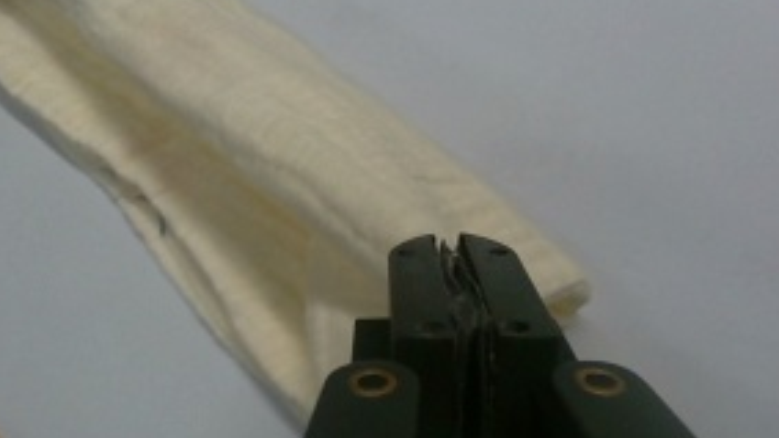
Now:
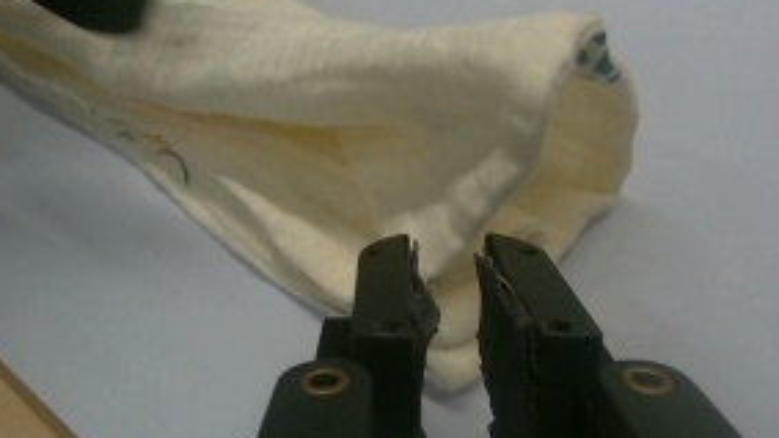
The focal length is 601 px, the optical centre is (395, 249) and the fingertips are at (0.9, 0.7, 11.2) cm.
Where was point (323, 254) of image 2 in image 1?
[275, 344]
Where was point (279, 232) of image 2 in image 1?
[237, 314]
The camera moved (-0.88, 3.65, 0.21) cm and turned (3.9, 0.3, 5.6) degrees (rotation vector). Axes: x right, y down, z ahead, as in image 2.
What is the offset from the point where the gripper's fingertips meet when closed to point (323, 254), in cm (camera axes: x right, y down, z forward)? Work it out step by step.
In image 1: (275, 344)
Lens distortion: small
Without the rotation = (275, 344) rotated by (-3.9, -0.3, -5.6) degrees = (282, 398)
Parallax in y = 398 - 254 = 144 px
Pixels from centre = 398 - 249 = 149 px
Depth = (focal length * move down - pixels from centre * move ahead) / parallax = (601 * 3.65 - 149 * 0.21) / 144 = (2193.65 - 31.29) / 144 = 2162.36 / 144 = 15.0 cm
Right of the camera = (x - centre x) * depth / focal length = (323 - 395) * 15.0 / 601 = -1.8 cm
Down from the camera = (y - centre y) * depth / focal length = (254 - 249) * 15.0 / 601 = 0.1 cm
Offset = (right, down, depth) - fingertips = (-1.8, 0.1, 15.0) - (0.9, 0.7, 11.2) = (-2.7, -0.6, 3.8) cm
Between the fingers? no
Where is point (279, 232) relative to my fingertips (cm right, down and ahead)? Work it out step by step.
In image 1: (237, 314)
Lens distortion: small
Without the rotation = (237, 314) rotated by (-3.9, -0.3, -5.6) degrees = (241, 371)
Parallax in y = 371 - 232 = 139 px
Pixels from centre = 371 - 249 = 122 px
Depth = (focal length * move down - pixels from centre * move ahead) / parallax = (601 * 3.65 - 122 * 0.21) / 139 = (2193.65 - 25.62) / 139 = 2168.03 / 139 = 15.6 cm
Right of the camera = (x - centre x) * depth / focal length = (279 - 395) * 15.6 / 601 = -3.0 cm
Down from the camera = (y - centre y) * depth / focal length = (232 - 249) * 15.6 / 601 = -0.4 cm
Offset = (right, down, depth) - fingertips = (-3.0, -0.4, 15.6) - (0.9, 0.7, 11.2) = (-3.9, -1.1, 4.4) cm
Between the fingers? no
